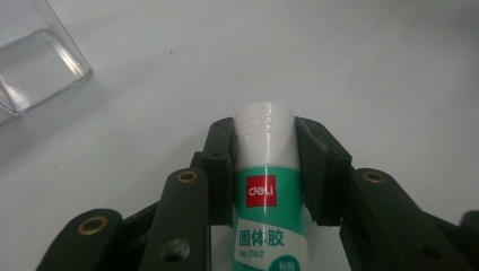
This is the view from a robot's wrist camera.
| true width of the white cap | 21 mm |
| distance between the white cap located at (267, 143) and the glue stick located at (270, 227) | 26 mm |
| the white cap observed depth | 80 mm |
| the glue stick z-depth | 68 mm |
